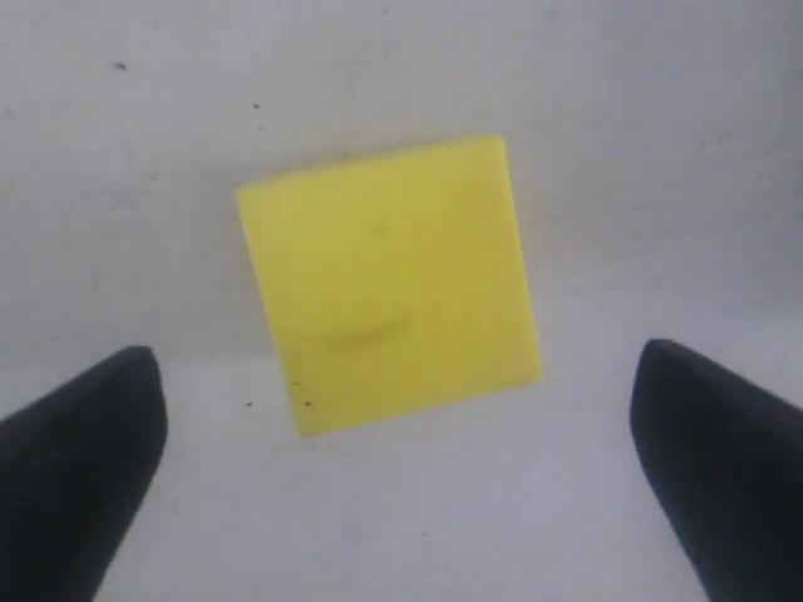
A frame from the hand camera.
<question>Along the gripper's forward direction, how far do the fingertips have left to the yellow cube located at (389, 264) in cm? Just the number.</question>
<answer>2.1</answer>
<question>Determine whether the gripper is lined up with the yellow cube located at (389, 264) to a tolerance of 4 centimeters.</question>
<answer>Yes.</answer>
